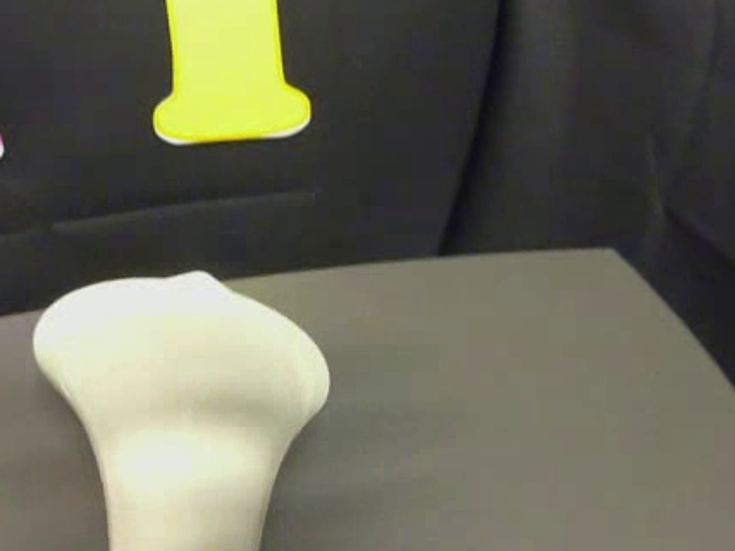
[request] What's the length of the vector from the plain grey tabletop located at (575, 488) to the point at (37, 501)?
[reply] 23 centimeters
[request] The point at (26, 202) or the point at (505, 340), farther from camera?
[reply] the point at (26, 202)
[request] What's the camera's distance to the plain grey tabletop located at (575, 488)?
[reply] 22 centimeters
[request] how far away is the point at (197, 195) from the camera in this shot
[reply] 62 centimeters
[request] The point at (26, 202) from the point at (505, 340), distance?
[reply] 51 centimeters
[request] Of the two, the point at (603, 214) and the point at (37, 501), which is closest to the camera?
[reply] the point at (37, 501)
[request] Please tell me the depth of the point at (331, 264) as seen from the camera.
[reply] 78 centimeters
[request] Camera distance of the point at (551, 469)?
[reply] 23 centimeters
